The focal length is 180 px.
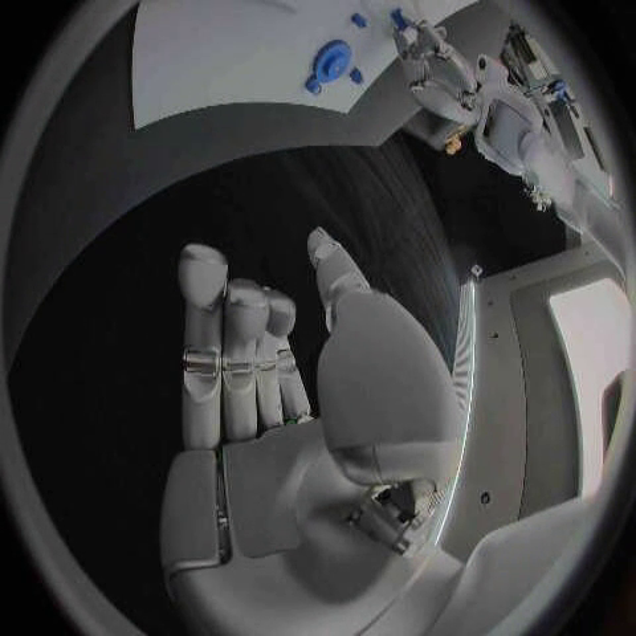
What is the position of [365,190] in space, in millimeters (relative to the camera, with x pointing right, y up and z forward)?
(354, 696, 1078)

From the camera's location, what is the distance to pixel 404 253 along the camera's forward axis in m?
1.328

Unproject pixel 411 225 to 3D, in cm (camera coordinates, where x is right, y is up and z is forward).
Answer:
(93.4, 69.6, 147.0)

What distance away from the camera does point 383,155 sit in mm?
1311

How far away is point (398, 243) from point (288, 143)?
1225 millimetres

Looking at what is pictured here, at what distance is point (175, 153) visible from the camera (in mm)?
148

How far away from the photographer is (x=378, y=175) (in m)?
1.207

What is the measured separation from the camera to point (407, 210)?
1.457 m

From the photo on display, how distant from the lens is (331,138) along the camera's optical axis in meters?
0.376

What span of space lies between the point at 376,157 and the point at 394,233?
581mm

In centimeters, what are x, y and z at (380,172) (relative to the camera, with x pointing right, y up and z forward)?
(56.0, 95.6, 123.7)

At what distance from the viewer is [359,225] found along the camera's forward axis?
1008 mm

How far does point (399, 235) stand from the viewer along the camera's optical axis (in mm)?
1298

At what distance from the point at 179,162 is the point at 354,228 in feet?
3.108

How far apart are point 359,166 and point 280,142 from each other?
1.061 meters

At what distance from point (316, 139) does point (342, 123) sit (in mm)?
75

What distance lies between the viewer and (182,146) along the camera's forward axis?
14.8 centimetres

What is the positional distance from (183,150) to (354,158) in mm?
1231
